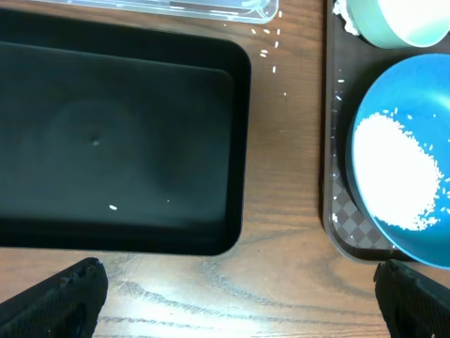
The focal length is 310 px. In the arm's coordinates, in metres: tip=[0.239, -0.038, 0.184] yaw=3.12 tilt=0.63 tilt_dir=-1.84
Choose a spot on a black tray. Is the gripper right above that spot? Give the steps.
Black tray: pixel (93, 109)
Spot straight below the gripper: (204, 237)
Error right in the picture ≈ -0.102 m
Error up in the picture ≈ 0.114 m
Picture right, in the arm's axes = (cos(yaw), sin(yaw)) = (cos(3.12), sin(3.12)) = (-1.000, 0.022)
Picture up, in the arm's axes = (-sin(yaw), cos(yaw)) = (-0.022, -1.000)
Move = error right × picture right + error up × picture up = -0.102 × (-1.000, 0.022) + 0.114 × (-0.022, -1.000) = (0.099, -0.116) m
Target = tip + move = (0.239, -0.038) + (0.099, -0.116) = (0.338, -0.154) m
Distance to move = √(0.099² + (-0.116)²) = 0.153 m
Lined up (within 0.02 m)? 0.153 ≥ 0.02, so no
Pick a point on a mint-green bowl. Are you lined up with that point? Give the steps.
Mint-green bowl: pixel (422, 28)
Spot straight below the gripper: (204, 237)
Error right in the picture ≈ 0.223 m
Error up in the picture ≈ 0.217 m
Picture right, in the arm's axes = (cos(yaw), sin(yaw)) = (cos(3.12), sin(3.12)) = (-1.000, 0.022)
Picture up, in the arm's axes = (-sin(yaw), cos(yaw)) = (-0.022, -1.000)
Move = error right × picture right + error up × picture up = 0.223 × (-1.000, 0.022) + 0.217 × (-0.022, -1.000) = (-0.228, -0.212) m
Target = tip + move = (0.239, -0.038) + (-0.228, -0.212) = (0.011, -0.250) m
Distance to move = √((-0.228)² + (-0.212)²) = 0.311 m
Lined up (within 0.02 m)? 0.311 ≥ 0.02, so no
